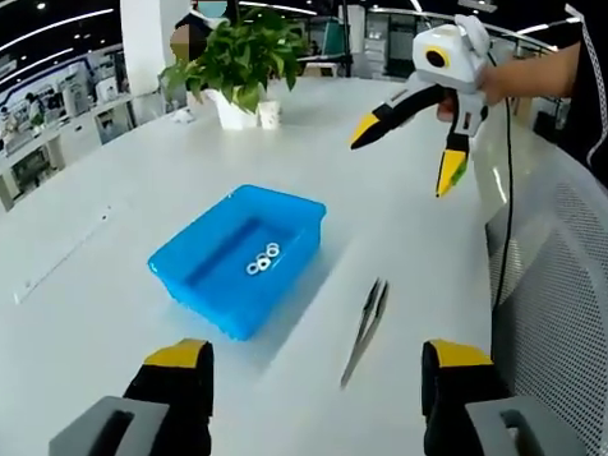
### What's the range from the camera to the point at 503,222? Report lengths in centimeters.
31.4 centimeters

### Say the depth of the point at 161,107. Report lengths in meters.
2.881 meters

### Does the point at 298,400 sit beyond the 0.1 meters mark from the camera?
yes

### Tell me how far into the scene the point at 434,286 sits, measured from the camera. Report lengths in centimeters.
26.2 centimeters

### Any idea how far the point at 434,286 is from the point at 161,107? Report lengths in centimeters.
365.4 centimeters

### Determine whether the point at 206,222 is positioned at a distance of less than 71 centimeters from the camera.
yes

